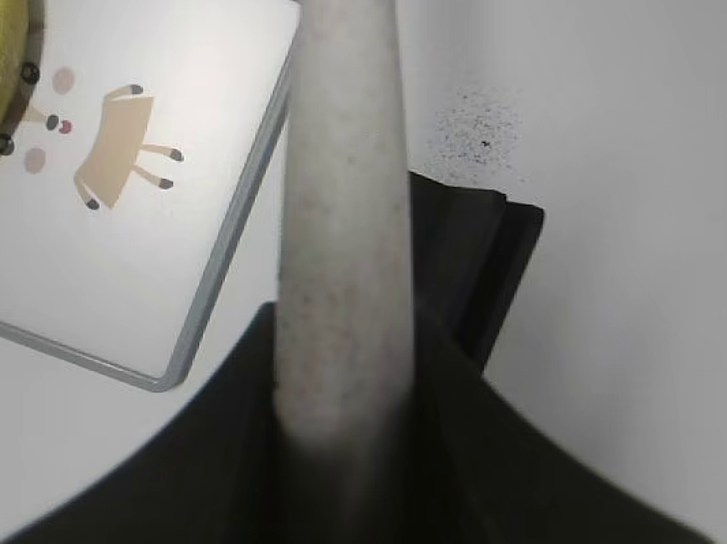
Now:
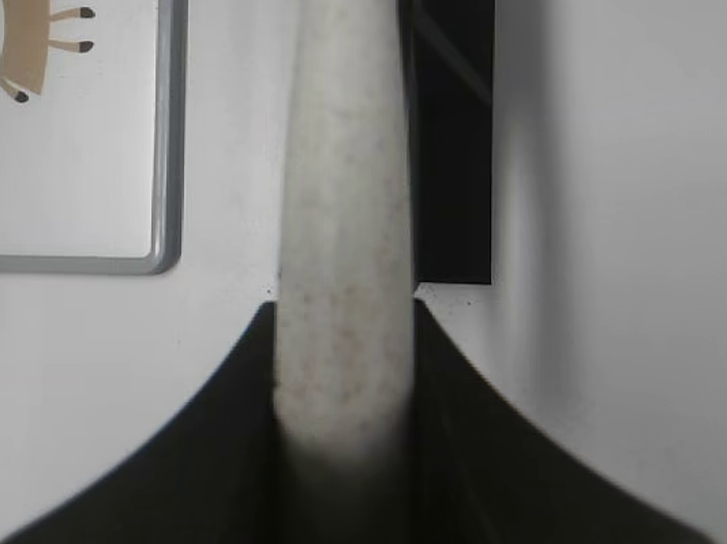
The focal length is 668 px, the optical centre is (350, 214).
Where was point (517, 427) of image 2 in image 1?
on the gripper
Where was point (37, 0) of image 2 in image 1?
[135, 125]
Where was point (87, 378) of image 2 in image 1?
[71, 452]
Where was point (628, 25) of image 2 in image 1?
[597, 341]
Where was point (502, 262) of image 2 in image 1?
hidden
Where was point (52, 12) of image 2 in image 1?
[145, 142]
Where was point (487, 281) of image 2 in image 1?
hidden
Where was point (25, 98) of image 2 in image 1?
[95, 206]
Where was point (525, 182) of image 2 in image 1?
hidden
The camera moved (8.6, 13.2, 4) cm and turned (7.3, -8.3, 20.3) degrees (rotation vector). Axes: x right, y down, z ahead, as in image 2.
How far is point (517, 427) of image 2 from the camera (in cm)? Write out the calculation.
In image 1: it moves with the camera, so can't triangulate
Estimated depth ≈ 7.9 cm
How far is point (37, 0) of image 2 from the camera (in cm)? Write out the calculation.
In image 1: (135, 125)
Lens distortion: small
Corrected for the turn = (135, 125) rotated by (-7.3, 8.3, -20.3) degrees = (234, 271)
Shift in y = 271 - 0 = 271 px
Pixels from centre = 271 - 214 = 57 px
Depth = (focal length * move down - pixels from centre * move ahead) / shift = (668 * 13.2 - 57 * 4) / 271 = (8817.6 - 228) / 271 = 8589.6 / 271 = 31.7 cm
